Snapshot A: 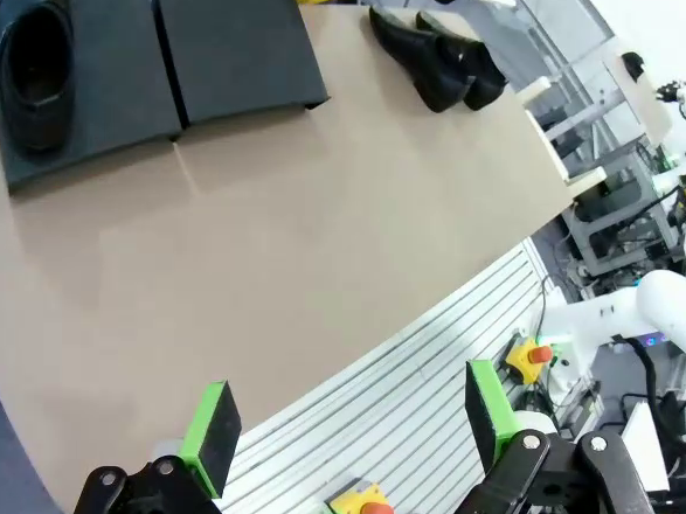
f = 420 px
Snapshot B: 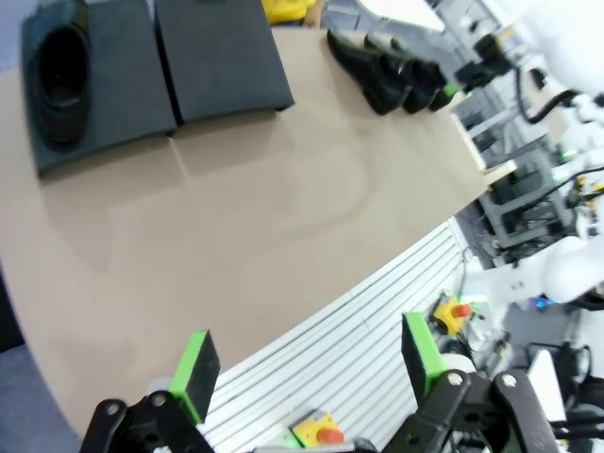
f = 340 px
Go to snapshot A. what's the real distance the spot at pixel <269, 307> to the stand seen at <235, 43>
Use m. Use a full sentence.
A straight line from the spot at pixel <269, 307> to the stand seen at <235, 43> would be 0.345 metres long.
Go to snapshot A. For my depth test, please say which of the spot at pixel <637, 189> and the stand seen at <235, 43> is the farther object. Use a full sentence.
Given the spot at pixel <637, 189> and the stand seen at <235, 43>, the farther one from the lens is the spot at pixel <637, 189>.
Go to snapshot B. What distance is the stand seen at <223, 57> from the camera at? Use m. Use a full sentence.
The z-distance from the camera to the stand seen at <223, 57> is 0.503 metres.
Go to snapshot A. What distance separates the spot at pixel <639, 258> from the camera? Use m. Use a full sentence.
Judging by eye, the spot at pixel <639, 258> is 2.233 metres from the camera.
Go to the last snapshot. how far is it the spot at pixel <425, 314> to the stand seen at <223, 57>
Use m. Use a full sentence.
The vector from the spot at pixel <425, 314> to the stand seen at <223, 57> has a length of 0.781 metres.
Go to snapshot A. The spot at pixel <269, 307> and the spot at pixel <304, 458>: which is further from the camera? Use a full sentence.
From the camera's viewpoint, the farther of the spot at pixel <269, 307> and the spot at pixel <304, 458> is the spot at pixel <304, 458>.
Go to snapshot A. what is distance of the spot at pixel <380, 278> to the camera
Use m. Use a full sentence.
The camera depth at the spot at pixel <380, 278> is 0.608 metres.
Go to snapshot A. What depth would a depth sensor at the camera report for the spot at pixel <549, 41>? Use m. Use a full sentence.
From the lens, the spot at pixel <549, 41> is about 3.369 metres away.
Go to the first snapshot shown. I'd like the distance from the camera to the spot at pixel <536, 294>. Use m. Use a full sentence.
The camera sees the spot at pixel <536, 294> at a depth of 1.009 metres.
